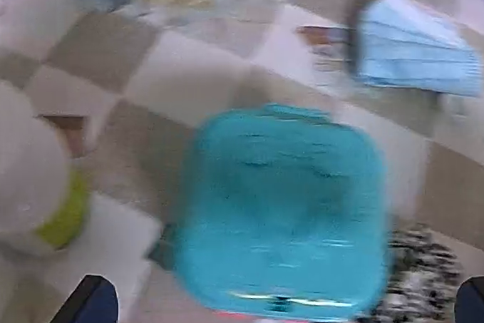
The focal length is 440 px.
What's the actual width across the teal plastic toy at pixel column 283, row 228? Report lengths in m. Round it. Use a full sentence.
The teal plastic toy at pixel column 283, row 228 has a width of 0.08 m.
Need depth of the teal plastic toy at pixel column 283, row 228 from the camera. Report lengths in m. Round it. Use a full sentence.
Along the camera's viewing axis, the teal plastic toy at pixel column 283, row 228 is 0.16 m out.
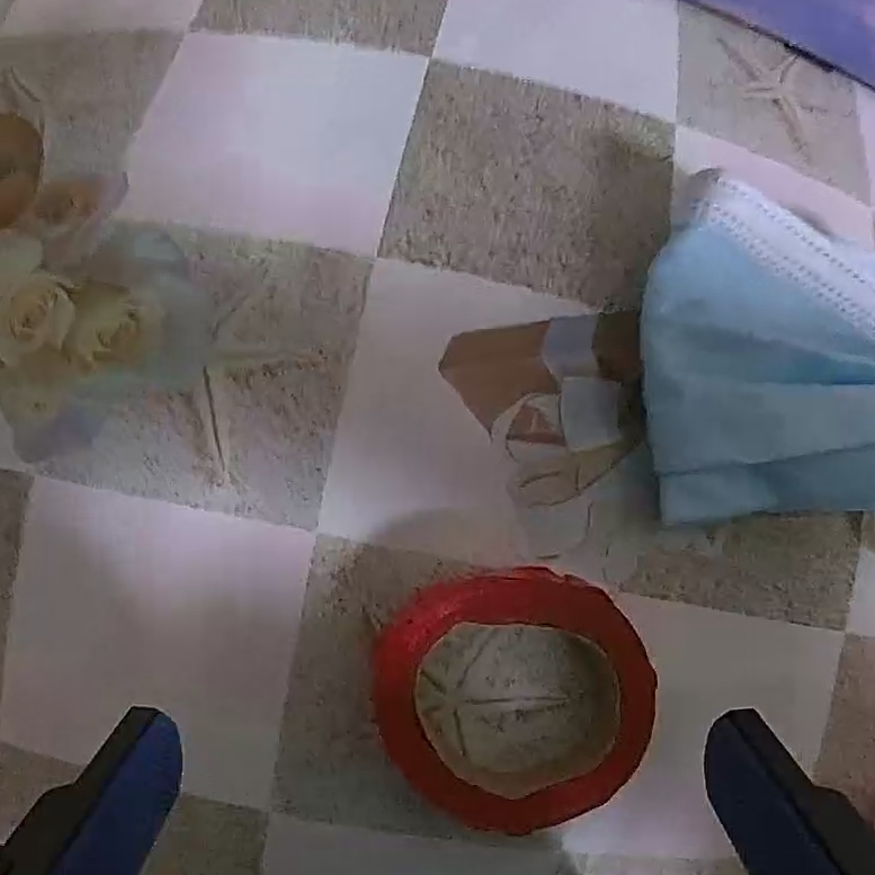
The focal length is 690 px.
What's the actual width across the red tape roll at pixel column 512, row 598? Report lengths in m. Round it. Use a full sentence.
The red tape roll at pixel column 512, row 598 has a width of 0.06 m.
Need depth of the blue face mask at pixel column 794, row 369 from the camera. Report lengths in m. Round it. Use a full sentence.
Along the camera's viewing axis, the blue face mask at pixel column 794, row 369 is 0.13 m out.
